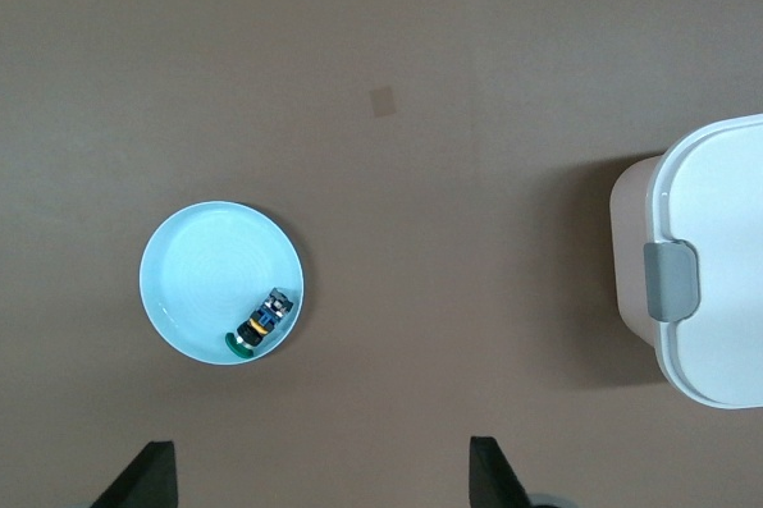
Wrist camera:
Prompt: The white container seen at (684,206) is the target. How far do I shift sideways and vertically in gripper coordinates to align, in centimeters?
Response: 26.5cm to the right and 8.4cm up.

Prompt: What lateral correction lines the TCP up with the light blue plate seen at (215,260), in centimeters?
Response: 15.1cm to the left.

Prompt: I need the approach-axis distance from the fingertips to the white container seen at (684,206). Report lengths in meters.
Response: About 0.228m.

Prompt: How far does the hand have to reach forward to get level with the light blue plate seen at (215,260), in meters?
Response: About 0.402m.

